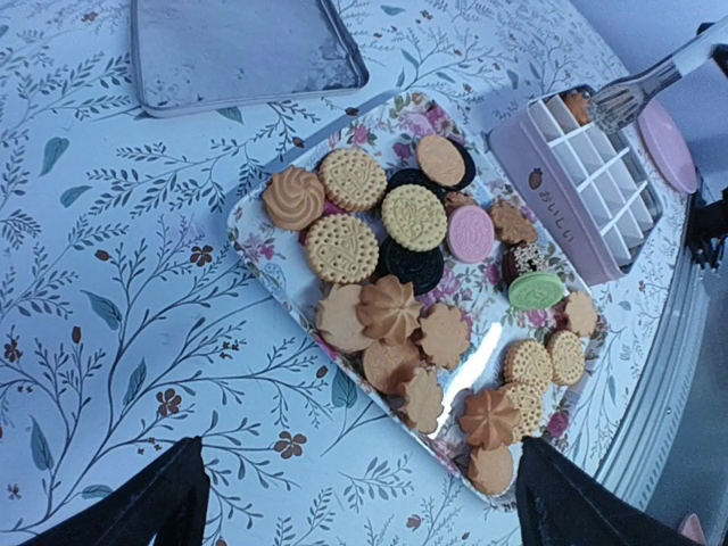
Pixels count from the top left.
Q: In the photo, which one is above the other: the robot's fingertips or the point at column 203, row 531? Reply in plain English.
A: The robot's fingertips appear above the point at column 203, row 531 in the photo.
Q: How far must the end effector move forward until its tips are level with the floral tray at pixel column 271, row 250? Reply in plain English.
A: Looking down the gripper's axis, the fingertips are behind the floral tray by 15.6 cm.
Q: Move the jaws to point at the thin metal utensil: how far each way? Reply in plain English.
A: Getting the TCP in line with the thin metal utensil takes 25.6 cm right and 10.6 cm up.
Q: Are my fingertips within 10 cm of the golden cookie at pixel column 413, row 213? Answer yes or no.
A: No.
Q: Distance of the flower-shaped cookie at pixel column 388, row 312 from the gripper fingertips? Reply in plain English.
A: Distance from the claw tips to the flower-shaped cookie at pixel column 388, row 312 is estimated at 13.8 cm.
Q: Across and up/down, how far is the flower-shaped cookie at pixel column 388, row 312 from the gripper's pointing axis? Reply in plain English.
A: To line the gripper up with the flower-shaped cookie at pixel column 388, row 312 in its own frame, it should move 1.6 cm right and 3.5 cm down.
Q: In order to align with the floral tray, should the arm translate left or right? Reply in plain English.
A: With the gripper as reference, the floral tray sits to the left.
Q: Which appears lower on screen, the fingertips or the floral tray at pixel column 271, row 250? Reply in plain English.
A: In the frame, the fingertips appear lower than the floral tray at pixel column 271, row 250.
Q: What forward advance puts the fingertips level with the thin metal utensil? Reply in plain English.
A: Looking down the gripper's axis, the fingertips are behind the thin metal utensil by 28.2 cm.
